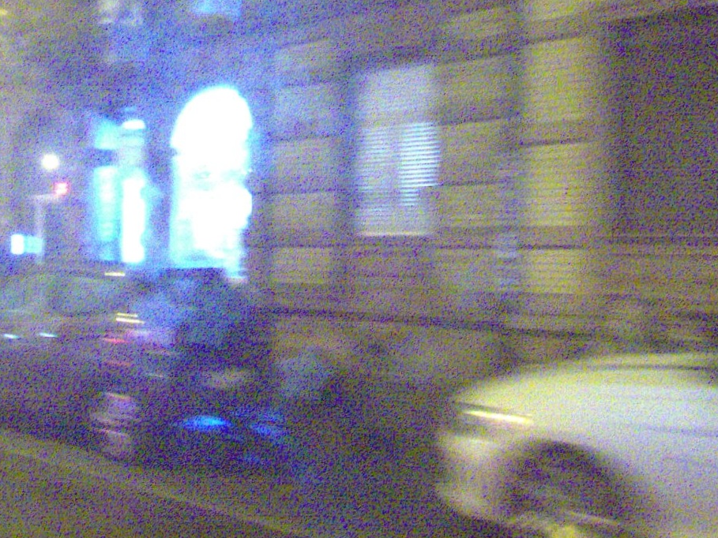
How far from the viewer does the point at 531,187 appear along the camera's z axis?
8.84m

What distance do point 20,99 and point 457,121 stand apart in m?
8.07

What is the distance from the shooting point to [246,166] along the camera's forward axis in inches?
455

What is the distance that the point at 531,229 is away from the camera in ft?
28.9

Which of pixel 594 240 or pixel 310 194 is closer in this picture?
pixel 594 240

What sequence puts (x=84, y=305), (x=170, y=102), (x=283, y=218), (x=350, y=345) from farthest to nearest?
(x=170, y=102) → (x=283, y=218) → (x=350, y=345) → (x=84, y=305)

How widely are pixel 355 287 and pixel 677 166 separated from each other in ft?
11.9

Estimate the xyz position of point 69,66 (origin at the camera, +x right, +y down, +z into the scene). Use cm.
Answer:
(-461, -316, 1193)

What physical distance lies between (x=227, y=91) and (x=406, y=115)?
2755mm

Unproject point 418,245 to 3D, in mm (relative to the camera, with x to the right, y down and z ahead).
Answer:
(655, -267, 9556)

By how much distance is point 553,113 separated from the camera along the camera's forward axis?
8.68 metres

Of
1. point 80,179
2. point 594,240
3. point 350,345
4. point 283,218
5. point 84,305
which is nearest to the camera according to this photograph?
point 84,305

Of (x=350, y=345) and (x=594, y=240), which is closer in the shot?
(x=594, y=240)

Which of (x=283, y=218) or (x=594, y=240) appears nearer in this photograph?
(x=594, y=240)

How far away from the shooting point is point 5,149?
13.2 metres

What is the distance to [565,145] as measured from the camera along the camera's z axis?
8636mm

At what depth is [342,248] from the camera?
10031mm

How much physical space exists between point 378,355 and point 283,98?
3.49 metres

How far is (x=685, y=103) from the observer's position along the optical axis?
8253mm

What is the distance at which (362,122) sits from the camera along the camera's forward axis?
10082mm

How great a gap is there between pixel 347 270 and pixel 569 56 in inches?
136

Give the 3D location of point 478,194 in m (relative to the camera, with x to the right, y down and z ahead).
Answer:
(1.29, -0.82, 9.24)

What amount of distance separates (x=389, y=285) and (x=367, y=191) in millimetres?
1216
